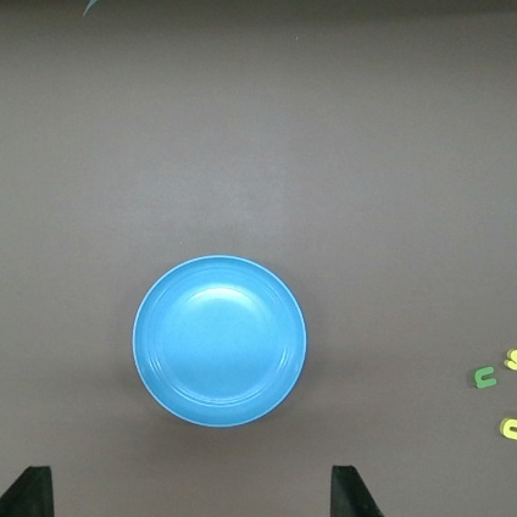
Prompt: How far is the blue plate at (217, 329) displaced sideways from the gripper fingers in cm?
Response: 0.3 cm to the right.

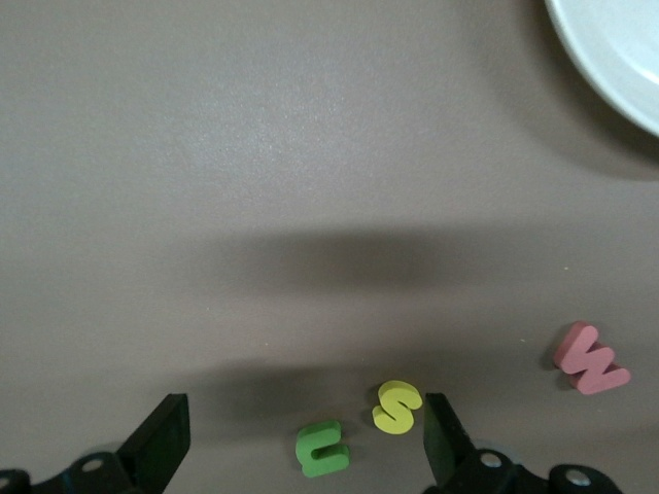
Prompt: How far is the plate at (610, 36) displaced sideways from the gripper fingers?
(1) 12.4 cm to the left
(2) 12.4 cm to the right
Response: (2)

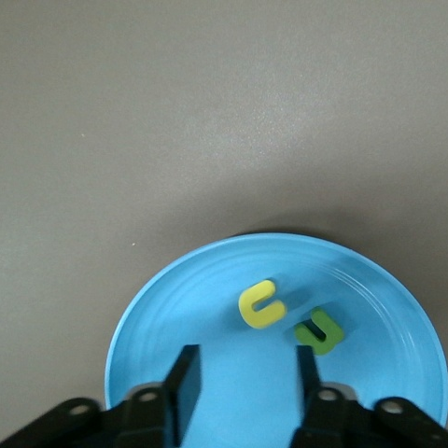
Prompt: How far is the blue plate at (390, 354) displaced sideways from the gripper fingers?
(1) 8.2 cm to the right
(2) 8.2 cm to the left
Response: (1)

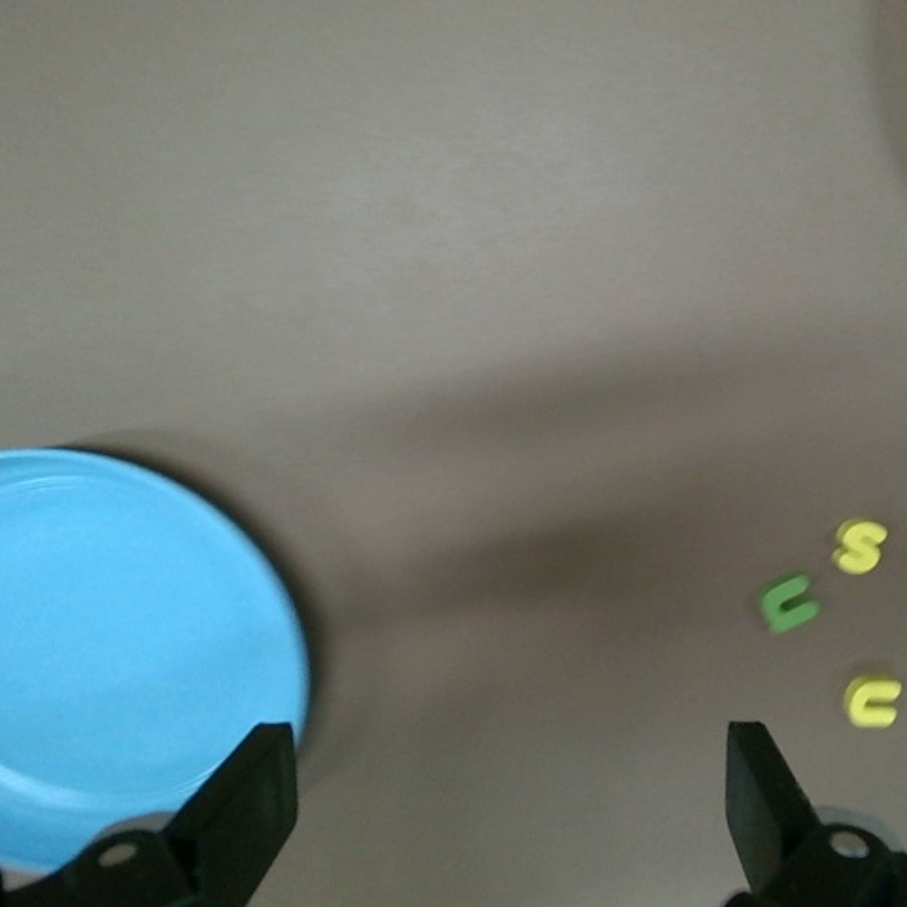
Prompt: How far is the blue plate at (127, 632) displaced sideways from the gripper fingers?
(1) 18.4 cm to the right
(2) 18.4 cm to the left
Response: (2)

